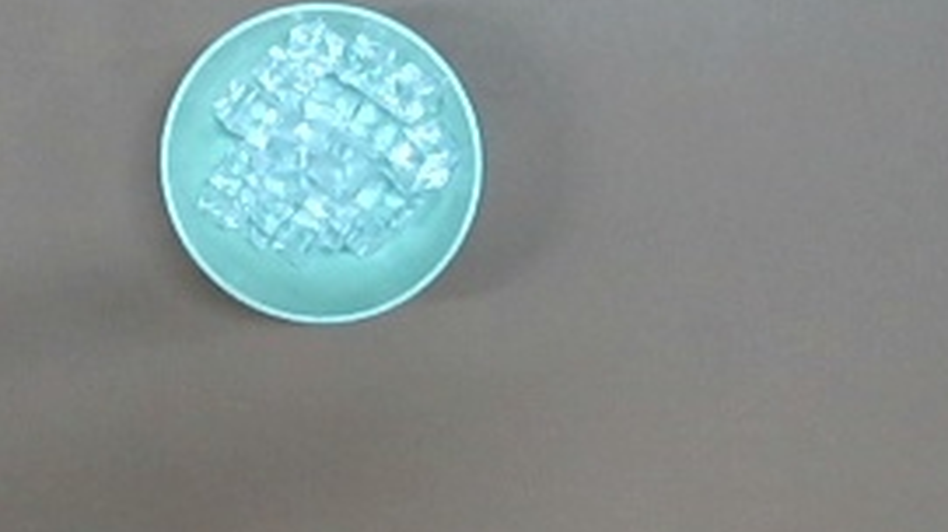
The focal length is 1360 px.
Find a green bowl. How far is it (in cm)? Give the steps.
Pixel: (330, 288)
Edges: (162, 164), (480, 164)
Span in pixels = 480 - 162 = 318 px
Actual span ~ 13.6 cm
Distance = focal length * actual span / span in pixels = 1360 * 13.6 / 318 = 58.2 cm
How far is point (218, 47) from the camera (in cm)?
56.3
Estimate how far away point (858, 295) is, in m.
0.63
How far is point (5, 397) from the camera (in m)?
0.64
